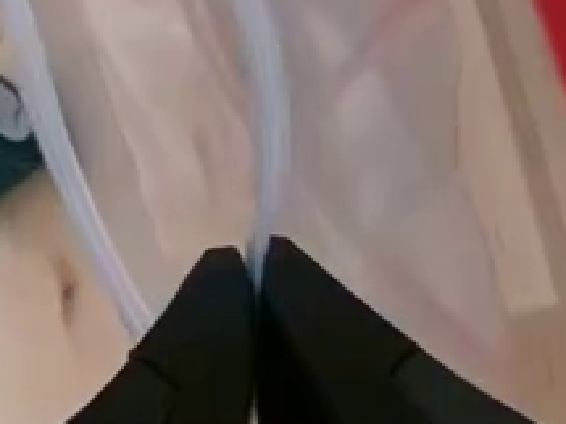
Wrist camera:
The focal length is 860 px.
If I'm looking through this camera, how far away is the point at x=293, y=325 in millimeters? 83 mm
Quick sanity check: the point at x=448, y=48 more than 120 mm out from the camera? Yes
Which is nearer to us in this shot, the point at x=538, y=51 or the point at x=122, y=354? The point at x=538, y=51
the point at x=40, y=288 or the point at x=227, y=283 nearer to camera The point at x=227, y=283
Depth of the point at x=232, y=175 from the viewer in millimeters? 301 mm
Between the point at x=227, y=283 and the point at x=293, y=325, how far is it in millimeters? 12 mm
